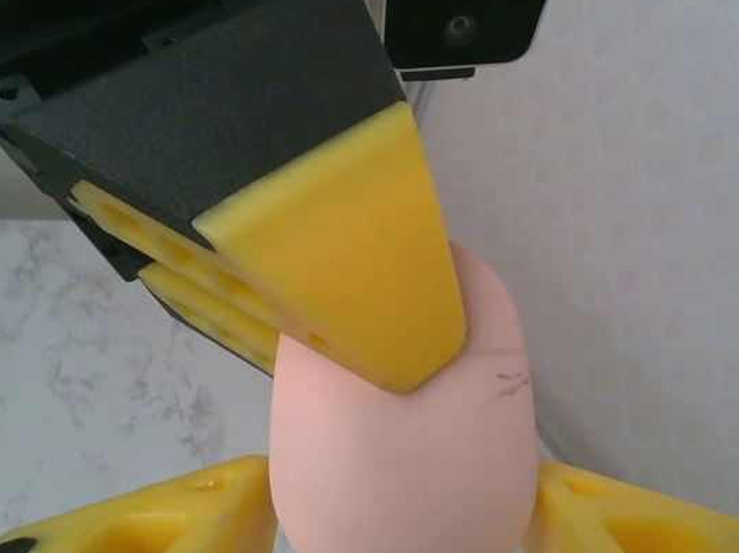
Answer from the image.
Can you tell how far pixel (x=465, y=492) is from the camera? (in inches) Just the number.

3.0

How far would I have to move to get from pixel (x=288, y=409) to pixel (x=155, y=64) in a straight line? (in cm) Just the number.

5.1

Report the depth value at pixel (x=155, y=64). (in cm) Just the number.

7.2

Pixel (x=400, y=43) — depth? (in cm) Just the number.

13.6

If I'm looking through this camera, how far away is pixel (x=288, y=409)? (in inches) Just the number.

3.2

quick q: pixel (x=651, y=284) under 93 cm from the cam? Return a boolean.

true

